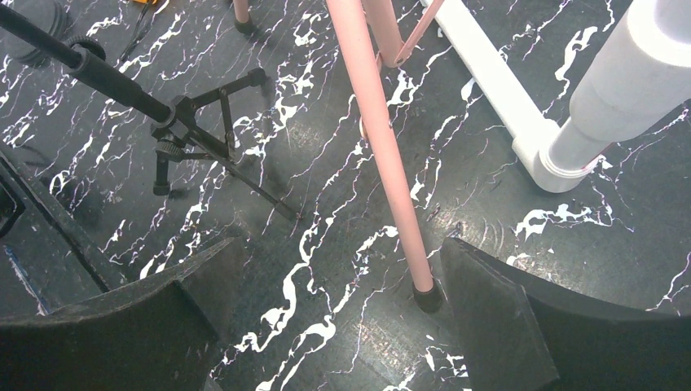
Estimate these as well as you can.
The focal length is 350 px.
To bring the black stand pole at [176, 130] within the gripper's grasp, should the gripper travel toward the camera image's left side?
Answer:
yes
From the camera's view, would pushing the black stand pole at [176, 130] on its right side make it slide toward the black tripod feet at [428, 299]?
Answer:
no
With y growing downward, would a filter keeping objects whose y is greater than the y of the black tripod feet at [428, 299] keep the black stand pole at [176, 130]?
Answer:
no
